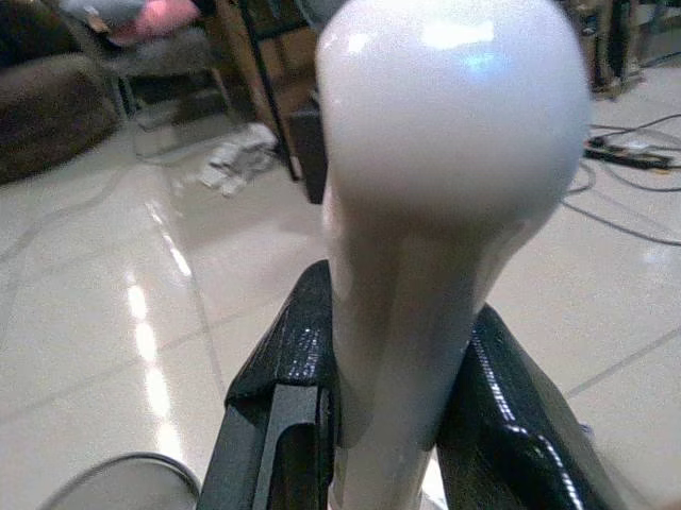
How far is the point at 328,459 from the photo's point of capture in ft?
0.213

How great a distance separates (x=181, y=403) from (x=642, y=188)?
3.942 feet

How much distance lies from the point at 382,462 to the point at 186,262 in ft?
3.925

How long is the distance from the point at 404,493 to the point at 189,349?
3.150 feet

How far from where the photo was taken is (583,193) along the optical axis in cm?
111.5

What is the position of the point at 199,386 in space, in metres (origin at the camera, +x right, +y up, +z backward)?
(-0.303, -0.265, -0.887)

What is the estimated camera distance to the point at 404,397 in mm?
63

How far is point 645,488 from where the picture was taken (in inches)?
25.74

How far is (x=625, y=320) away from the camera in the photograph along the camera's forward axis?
0.847 m

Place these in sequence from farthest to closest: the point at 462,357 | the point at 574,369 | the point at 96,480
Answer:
the point at 574,369
the point at 96,480
the point at 462,357

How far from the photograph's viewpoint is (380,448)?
7.5 centimetres

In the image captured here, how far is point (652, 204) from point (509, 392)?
1237 mm

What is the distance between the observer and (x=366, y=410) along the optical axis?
6.9 centimetres

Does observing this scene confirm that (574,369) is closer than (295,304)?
No

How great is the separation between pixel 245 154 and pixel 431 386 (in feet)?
4.764

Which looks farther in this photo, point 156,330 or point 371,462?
point 156,330

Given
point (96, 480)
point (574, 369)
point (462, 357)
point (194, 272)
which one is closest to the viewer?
point (462, 357)

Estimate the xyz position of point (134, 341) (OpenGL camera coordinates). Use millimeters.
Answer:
(-494, -196, -1003)

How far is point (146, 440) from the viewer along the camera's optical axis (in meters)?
0.817

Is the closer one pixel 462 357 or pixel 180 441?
pixel 462 357

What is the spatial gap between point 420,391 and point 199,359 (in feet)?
3.132

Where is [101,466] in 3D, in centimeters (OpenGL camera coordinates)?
(-32.0, -27.3, -56.1)

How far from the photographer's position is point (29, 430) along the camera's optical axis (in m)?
0.869
